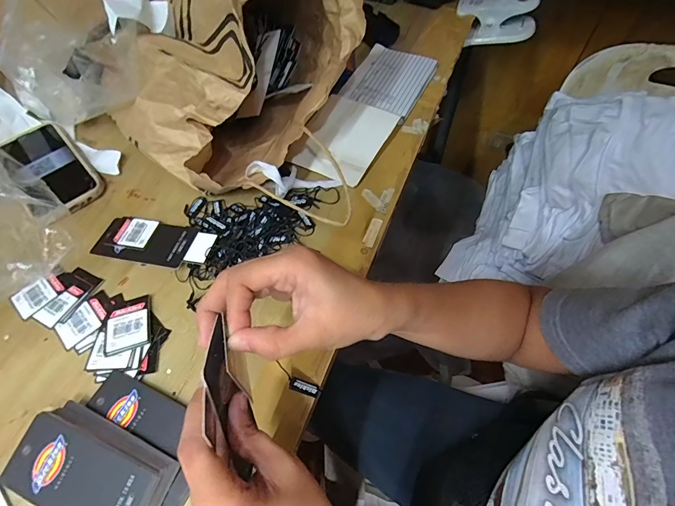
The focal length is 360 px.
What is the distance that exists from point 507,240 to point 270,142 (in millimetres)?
405

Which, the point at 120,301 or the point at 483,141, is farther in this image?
the point at 483,141

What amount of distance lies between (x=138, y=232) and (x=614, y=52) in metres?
0.89

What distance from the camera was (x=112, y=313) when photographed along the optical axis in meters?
0.33

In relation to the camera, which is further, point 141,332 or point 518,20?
point 518,20

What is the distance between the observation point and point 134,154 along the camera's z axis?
45.0 centimetres

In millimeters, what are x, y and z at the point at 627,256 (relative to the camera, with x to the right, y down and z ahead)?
(346, 5, 424)

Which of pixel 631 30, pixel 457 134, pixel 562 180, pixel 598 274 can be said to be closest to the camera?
pixel 598 274

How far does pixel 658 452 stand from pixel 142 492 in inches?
12.34

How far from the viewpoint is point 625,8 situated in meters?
0.61

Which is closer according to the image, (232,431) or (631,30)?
(232,431)

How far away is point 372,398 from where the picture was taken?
1.555 ft

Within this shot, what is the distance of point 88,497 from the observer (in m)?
0.24

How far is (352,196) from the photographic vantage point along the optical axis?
0.41m

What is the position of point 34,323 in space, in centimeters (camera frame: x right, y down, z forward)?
(-28.0, 6.6, 33.3)

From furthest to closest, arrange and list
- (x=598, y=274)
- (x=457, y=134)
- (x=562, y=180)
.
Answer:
1. (x=457, y=134)
2. (x=562, y=180)
3. (x=598, y=274)

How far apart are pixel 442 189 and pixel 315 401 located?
887 millimetres

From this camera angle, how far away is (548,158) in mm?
634

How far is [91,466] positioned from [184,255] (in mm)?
183

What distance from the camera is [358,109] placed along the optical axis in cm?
46.6

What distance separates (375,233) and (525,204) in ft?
1.12

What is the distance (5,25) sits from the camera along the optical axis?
32.8 centimetres

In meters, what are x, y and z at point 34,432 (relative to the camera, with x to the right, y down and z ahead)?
(-0.224, 0.133, 0.265)
